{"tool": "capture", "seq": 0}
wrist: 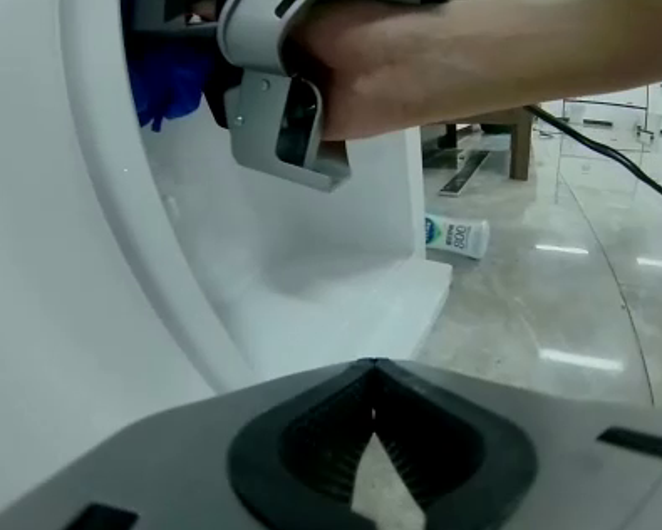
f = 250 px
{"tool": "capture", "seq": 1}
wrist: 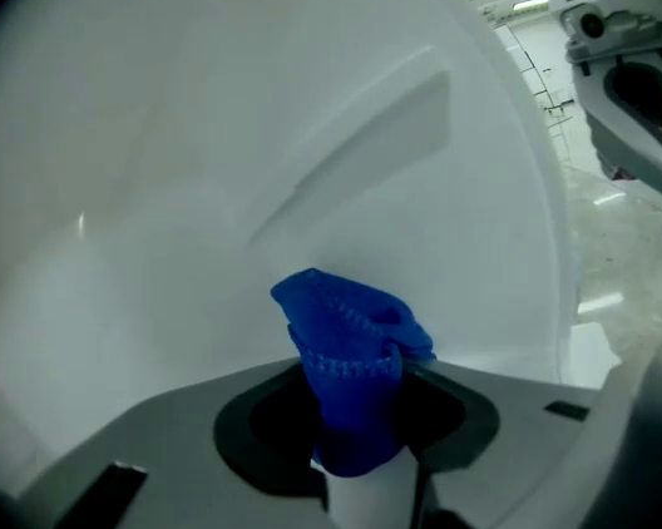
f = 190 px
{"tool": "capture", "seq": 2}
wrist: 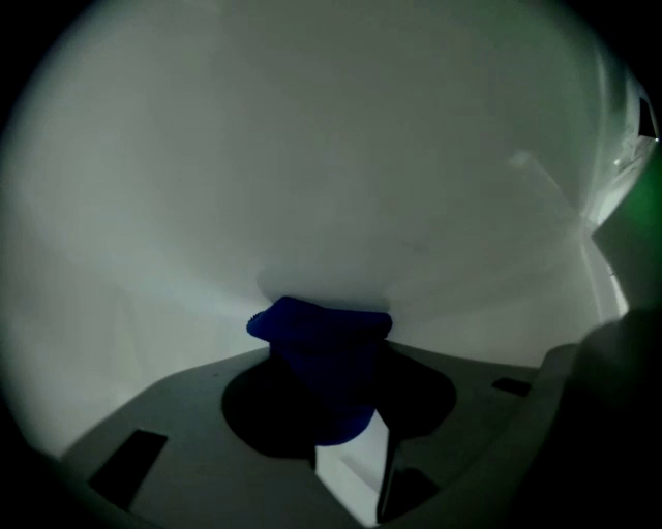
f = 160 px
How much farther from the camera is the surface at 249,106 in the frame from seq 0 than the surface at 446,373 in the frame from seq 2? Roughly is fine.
7 cm.

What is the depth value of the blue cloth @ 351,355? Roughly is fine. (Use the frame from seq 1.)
~7 cm.

